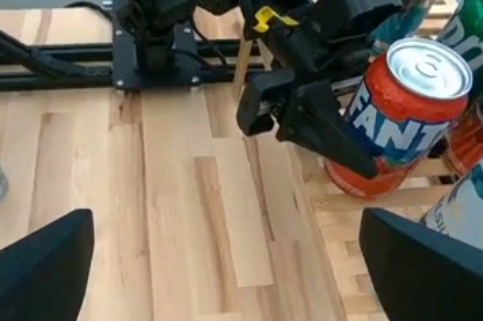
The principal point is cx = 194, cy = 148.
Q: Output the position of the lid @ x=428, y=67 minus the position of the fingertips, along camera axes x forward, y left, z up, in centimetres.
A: (16.7, -14.0, 7.0)
